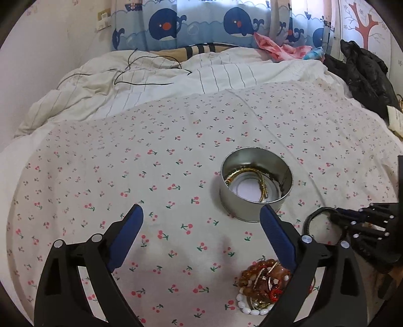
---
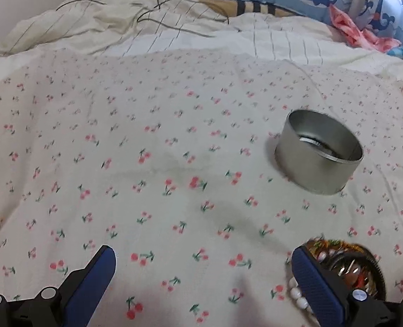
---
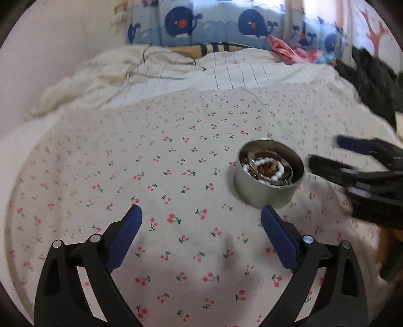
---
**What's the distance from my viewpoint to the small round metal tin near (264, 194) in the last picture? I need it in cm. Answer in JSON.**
{"answer_cm": 17.3}

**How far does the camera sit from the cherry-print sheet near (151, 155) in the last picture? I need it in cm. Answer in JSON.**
{"answer_cm": 25.9}

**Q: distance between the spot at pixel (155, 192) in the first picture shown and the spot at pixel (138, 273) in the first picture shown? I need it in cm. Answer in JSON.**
{"answer_cm": 12.2}

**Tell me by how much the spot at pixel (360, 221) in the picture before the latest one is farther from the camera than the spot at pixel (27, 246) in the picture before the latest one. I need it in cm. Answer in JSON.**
{"answer_cm": 4.0}

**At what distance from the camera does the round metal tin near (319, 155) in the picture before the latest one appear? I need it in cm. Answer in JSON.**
{"answer_cm": 18.6}

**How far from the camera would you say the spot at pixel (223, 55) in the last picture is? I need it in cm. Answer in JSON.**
{"answer_cm": 71.0}

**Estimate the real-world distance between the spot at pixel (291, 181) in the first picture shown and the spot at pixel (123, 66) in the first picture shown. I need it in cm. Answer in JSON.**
{"answer_cm": 85.9}

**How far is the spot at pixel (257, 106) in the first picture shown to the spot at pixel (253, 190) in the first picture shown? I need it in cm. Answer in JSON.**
{"answer_cm": 25.6}

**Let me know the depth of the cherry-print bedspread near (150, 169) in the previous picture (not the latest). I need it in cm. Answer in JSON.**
{"answer_cm": 21.9}

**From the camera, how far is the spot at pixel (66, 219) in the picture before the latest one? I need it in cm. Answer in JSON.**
{"answer_cm": 17.1}

